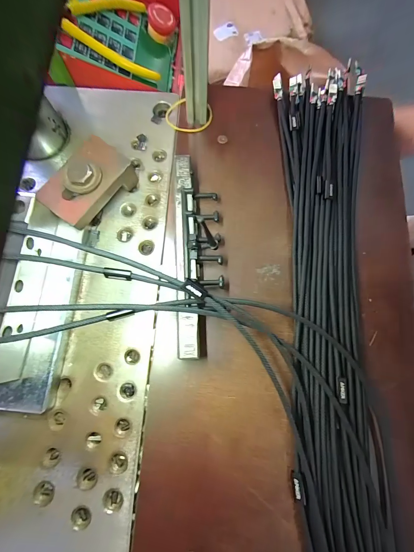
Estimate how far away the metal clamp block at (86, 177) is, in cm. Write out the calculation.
Edges: (120, 152), (59, 218)
True span ≈ 7.9 cm
Span in pixels = √((120 − 59)² + (218 − 152)²) = 90 px
Focal length ≈ 260 px
Depth = focal length × true span / span in pixels = 260 × 7.9 / 90 = 22.8 cm
